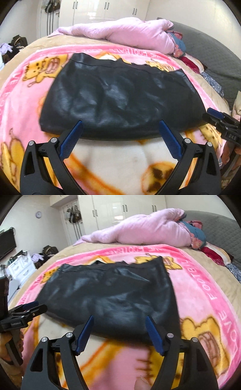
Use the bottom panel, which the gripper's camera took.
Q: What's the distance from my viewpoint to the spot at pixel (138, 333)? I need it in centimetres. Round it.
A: Approximately 13 cm.
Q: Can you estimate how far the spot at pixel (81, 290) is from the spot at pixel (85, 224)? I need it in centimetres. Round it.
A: I get 266 cm.
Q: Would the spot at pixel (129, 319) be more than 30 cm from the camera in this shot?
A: No.
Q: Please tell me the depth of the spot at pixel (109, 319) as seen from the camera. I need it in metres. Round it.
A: I'd estimate 0.16 m.
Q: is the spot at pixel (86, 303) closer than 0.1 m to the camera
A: No.
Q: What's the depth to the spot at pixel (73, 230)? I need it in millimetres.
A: 2372 mm.
